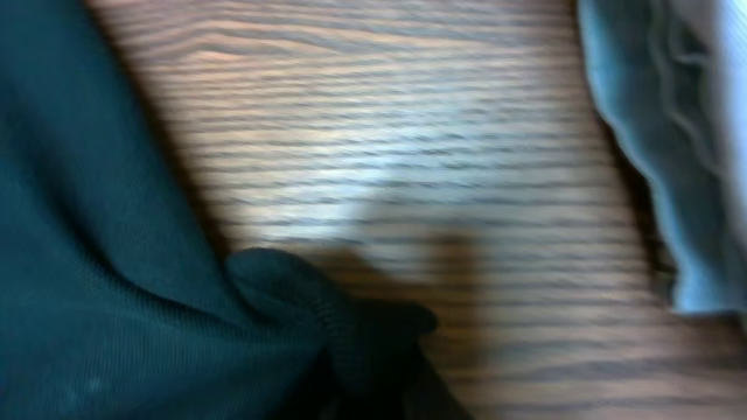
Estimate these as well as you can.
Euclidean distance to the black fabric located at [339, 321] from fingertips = 12mm
